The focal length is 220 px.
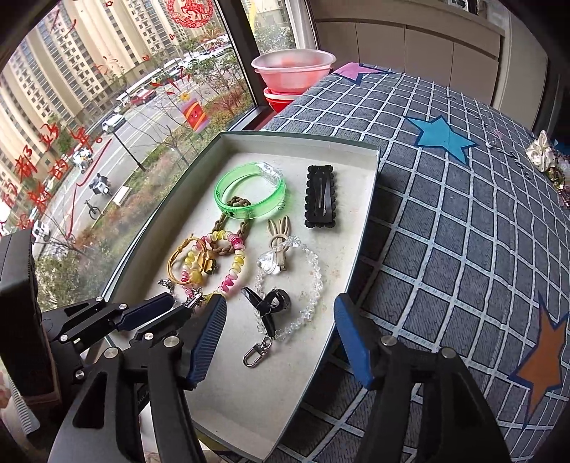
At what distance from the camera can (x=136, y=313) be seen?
5.55 inches

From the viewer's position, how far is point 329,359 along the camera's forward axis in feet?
0.479

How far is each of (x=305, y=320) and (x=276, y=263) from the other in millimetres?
53

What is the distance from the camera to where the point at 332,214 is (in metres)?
0.191

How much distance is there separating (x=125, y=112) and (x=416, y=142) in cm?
88.7

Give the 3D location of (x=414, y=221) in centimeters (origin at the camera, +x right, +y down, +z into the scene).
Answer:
(13.0, -2.1, 18.1)

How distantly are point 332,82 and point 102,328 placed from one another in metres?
0.525

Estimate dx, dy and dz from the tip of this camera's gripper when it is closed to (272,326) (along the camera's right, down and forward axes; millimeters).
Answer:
(-6, 26, 28)

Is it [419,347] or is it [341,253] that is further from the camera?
[341,253]

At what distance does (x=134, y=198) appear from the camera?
2.449 feet

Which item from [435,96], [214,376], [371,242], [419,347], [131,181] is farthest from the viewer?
[131,181]

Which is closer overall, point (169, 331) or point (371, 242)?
point (169, 331)

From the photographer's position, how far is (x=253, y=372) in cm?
15.0

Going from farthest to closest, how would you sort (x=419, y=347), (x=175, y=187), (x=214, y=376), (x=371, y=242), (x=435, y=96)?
(x=435, y=96) > (x=175, y=187) > (x=371, y=242) > (x=214, y=376) > (x=419, y=347)

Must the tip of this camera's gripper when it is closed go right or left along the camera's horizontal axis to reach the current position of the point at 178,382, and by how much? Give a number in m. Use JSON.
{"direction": "left", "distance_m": 0.034}

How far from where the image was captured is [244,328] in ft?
0.553

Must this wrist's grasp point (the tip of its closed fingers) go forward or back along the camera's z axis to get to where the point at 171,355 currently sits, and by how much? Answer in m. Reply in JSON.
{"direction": "back", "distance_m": 0.064}

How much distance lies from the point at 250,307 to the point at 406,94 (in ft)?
1.472

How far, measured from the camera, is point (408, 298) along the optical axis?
15.1 cm

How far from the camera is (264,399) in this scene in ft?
0.452

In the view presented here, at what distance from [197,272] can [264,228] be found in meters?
0.076

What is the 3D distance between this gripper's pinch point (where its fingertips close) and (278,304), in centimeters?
3.6

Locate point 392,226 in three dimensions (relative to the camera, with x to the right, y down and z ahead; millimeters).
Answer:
(106, -16, 185)

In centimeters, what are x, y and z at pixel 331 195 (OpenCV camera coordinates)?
(5.0, -4.6, 20.5)

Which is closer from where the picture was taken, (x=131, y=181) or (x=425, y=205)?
(x=425, y=205)

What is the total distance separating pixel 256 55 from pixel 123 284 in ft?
3.971

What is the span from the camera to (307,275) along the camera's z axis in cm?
17.9
